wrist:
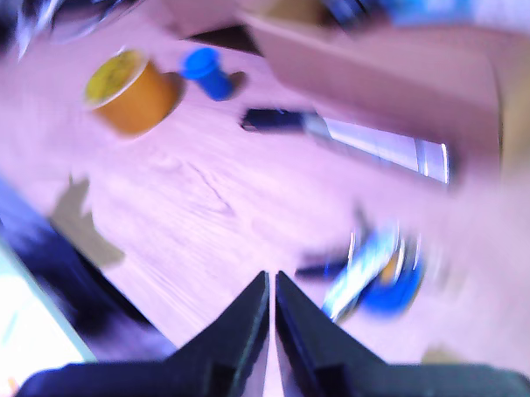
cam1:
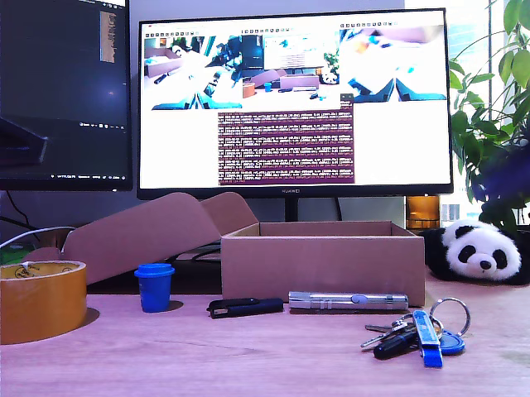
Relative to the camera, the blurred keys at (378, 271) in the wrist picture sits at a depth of 227 mm.
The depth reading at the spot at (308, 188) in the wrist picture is 289 mm.
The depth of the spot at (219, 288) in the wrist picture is 278 mm.
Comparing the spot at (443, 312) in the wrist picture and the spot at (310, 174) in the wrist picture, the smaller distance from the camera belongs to the spot at (443, 312) in the wrist picture.
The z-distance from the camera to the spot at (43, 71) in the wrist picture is 639 mm.
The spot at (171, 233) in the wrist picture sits 325 mm from the camera.
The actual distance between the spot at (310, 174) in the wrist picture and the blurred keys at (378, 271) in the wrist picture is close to 96 mm.
